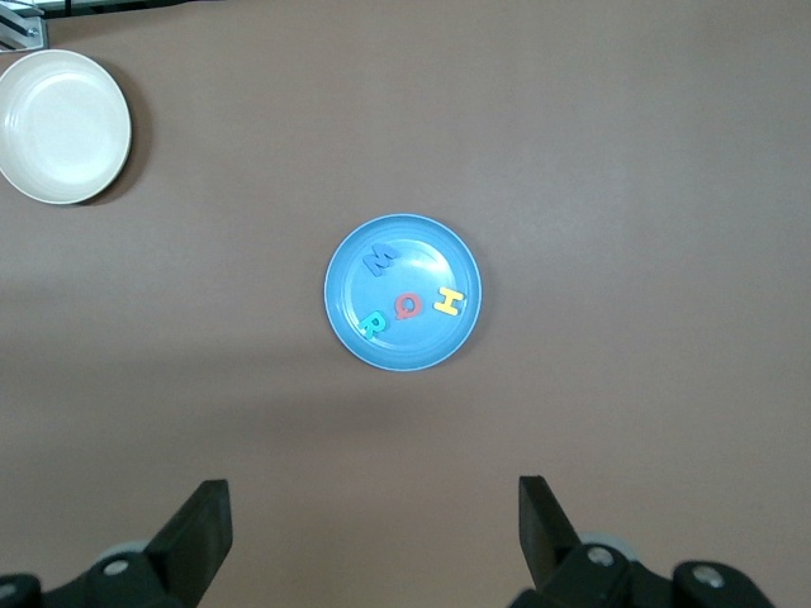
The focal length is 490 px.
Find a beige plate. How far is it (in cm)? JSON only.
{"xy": [63, 127], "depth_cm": 65.8}
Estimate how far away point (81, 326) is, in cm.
68.1
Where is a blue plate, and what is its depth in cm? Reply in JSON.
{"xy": [430, 342], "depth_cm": 63.2}
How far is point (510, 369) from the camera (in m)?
0.64
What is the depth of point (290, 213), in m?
0.64
